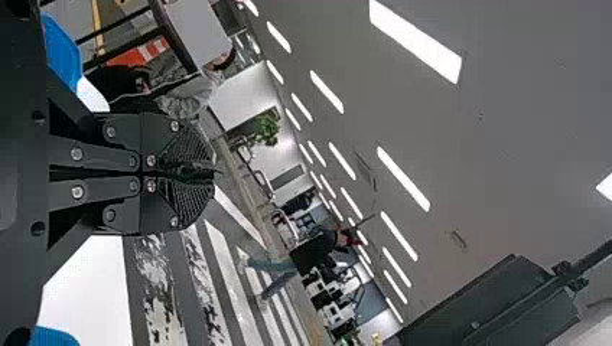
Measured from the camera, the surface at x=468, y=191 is 329 cm away.
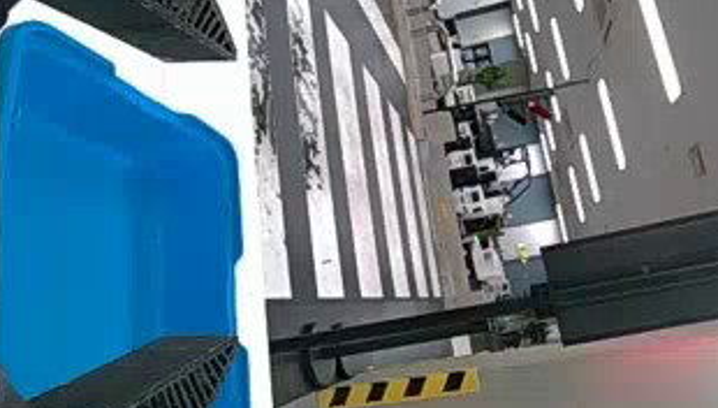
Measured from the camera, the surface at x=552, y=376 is 217 cm away.
